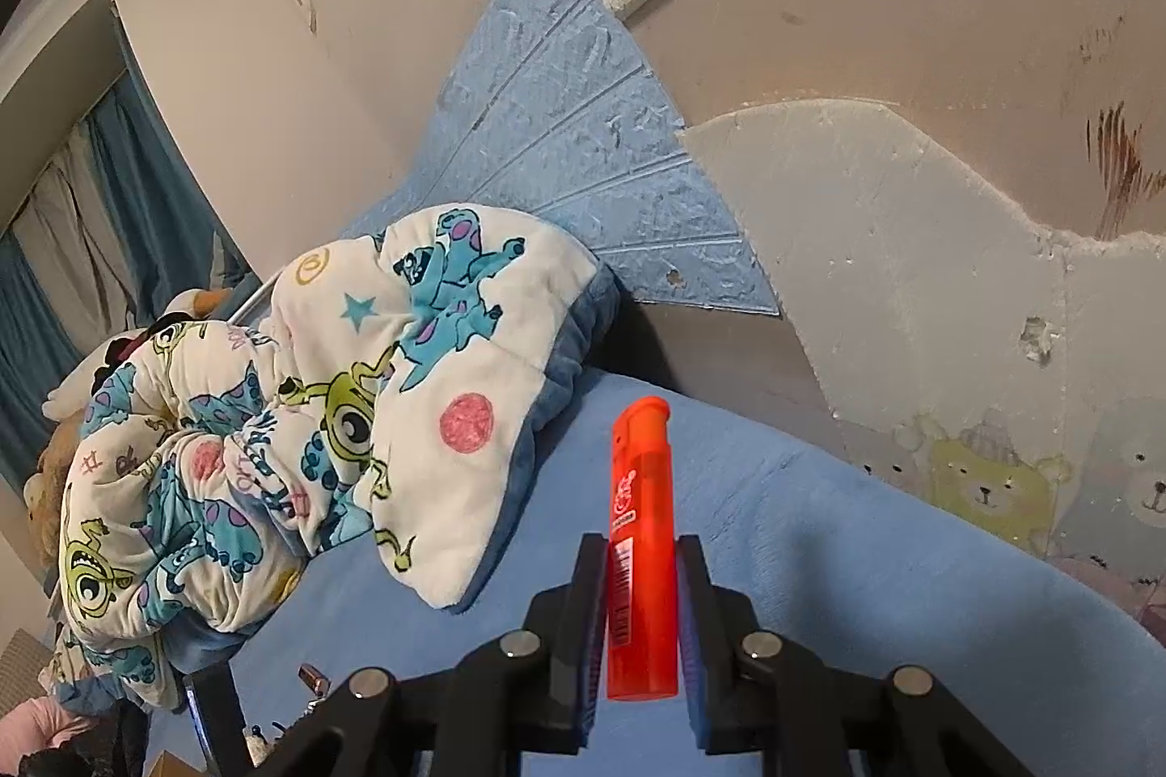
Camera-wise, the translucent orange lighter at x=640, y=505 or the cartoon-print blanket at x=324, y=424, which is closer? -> the translucent orange lighter
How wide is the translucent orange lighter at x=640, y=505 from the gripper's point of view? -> 0.016 metres
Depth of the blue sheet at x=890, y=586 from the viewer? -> 0.191 metres
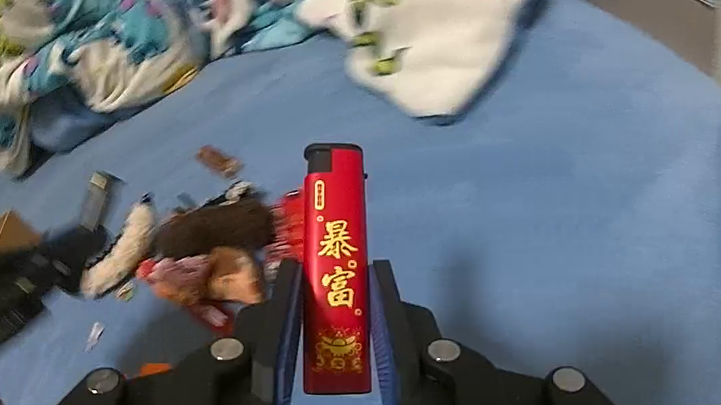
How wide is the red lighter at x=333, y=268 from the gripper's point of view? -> 0.019 metres
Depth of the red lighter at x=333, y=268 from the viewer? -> 0.117 metres
